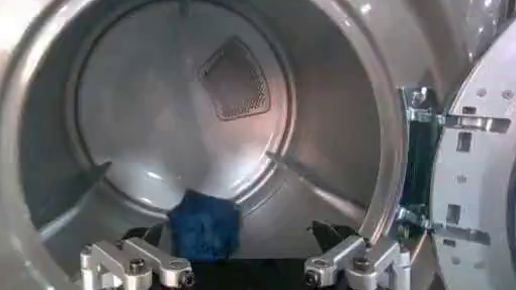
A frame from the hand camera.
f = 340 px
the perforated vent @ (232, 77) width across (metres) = 0.023
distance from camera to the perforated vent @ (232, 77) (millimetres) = 137
